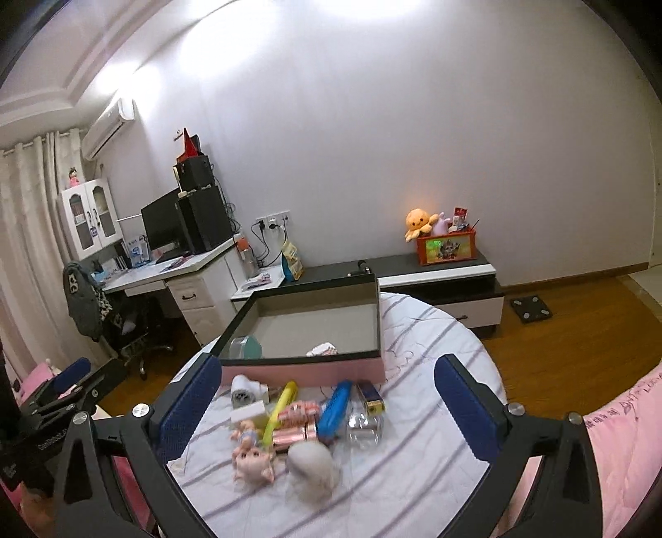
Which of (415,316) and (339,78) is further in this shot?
(339,78)

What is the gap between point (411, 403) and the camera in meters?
0.28

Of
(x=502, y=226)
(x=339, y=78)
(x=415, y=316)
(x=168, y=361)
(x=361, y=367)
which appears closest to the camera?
(x=361, y=367)

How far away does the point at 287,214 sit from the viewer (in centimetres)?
153.0

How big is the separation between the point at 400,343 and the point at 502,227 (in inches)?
54.48

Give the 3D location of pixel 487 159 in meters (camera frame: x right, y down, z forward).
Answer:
(0.923, -0.714, 1.120)

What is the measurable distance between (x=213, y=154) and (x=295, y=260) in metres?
0.92

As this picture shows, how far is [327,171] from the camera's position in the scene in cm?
136.5

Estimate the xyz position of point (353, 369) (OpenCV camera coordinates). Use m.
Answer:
(0.036, 0.111, 0.318)

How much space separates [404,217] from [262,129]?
3.285 feet

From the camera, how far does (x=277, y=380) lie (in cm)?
35.0

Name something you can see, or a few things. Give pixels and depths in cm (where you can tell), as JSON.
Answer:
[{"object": "small clear glass bottle", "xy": [366, 426]}, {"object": "blue tube", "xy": [335, 409], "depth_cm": 26.8}]

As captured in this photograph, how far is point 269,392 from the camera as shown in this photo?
1.157 ft

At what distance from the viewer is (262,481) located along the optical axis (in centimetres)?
21.6

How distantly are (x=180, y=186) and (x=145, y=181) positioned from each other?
0.80m

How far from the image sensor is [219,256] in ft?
4.55

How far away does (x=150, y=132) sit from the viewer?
55.17 inches

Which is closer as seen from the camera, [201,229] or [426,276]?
[426,276]
